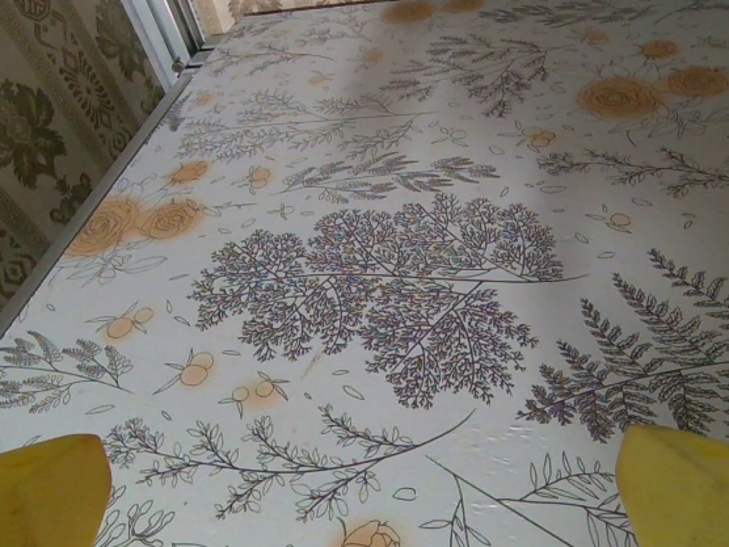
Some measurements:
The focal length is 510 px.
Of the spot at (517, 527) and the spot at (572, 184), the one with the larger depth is the spot at (572, 184).
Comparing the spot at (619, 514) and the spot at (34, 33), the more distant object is the spot at (34, 33).
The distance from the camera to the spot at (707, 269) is 191 millimetres.
